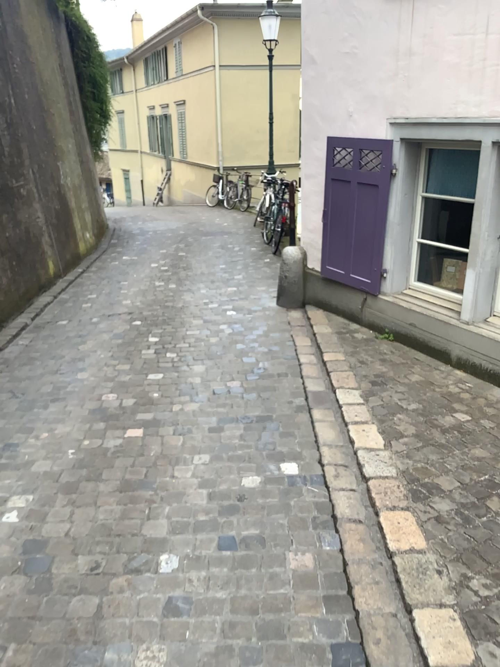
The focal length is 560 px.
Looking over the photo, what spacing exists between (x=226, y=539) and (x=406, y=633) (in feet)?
2.43

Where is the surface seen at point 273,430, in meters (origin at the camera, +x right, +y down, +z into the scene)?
(0.13, 0.57, 3.05)

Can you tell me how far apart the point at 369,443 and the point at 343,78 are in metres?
2.89

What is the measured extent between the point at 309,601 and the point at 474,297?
254cm

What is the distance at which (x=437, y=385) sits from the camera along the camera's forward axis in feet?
11.5

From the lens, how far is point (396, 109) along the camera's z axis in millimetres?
3822

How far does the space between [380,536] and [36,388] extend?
2.48 metres

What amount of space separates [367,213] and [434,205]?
50 cm

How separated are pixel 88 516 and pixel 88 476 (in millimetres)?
311

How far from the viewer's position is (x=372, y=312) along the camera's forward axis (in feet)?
14.5

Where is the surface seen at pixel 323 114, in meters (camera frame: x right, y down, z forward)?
(0.61, -1.75, 4.62)

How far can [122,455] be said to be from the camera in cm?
281

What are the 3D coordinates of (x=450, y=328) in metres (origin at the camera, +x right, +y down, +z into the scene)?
(1.36, 0.01, 3.77)

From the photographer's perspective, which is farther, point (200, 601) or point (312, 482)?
point (312, 482)

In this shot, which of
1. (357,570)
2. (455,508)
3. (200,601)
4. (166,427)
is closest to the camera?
(200,601)

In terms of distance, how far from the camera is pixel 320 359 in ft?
13.0

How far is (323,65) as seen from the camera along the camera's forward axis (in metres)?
4.52

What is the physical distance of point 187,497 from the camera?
246 cm

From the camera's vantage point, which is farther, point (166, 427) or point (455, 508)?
point (166, 427)

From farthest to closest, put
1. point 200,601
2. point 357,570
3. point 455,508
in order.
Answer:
point 455,508 > point 357,570 > point 200,601

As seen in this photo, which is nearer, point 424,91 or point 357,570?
point 357,570

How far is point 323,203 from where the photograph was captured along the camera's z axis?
4664mm

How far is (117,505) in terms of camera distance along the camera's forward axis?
2.41m
